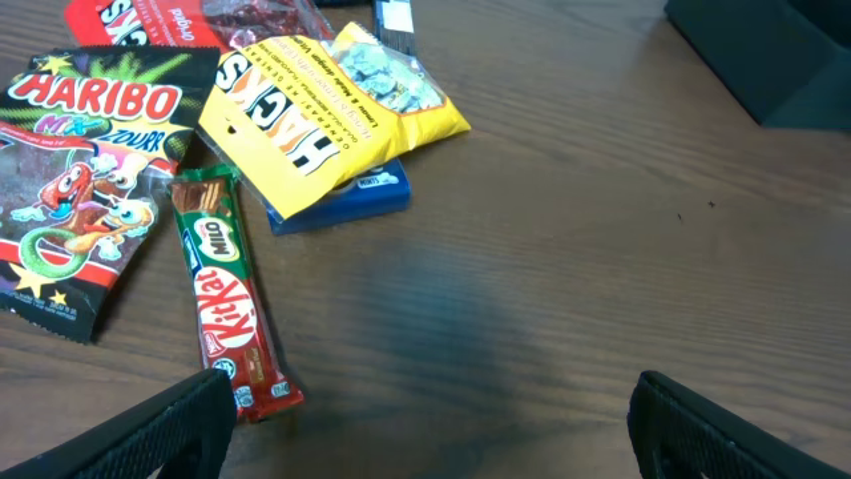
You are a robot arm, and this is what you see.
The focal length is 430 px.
**Question:** Using the blue packet at pixel (374, 194) as the anchor, say whether the KitKat bar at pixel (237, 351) is right or left of it in the image.
**Answer:** left

**Question:** Sideways direction to move the gripper away from the yellow packet at pixel (321, 108)?
**Answer:** right

**Question:** Which vertical direction in the frame gets the blue packet at pixel (374, 194) over to the KitKat bar?
**Answer:** down

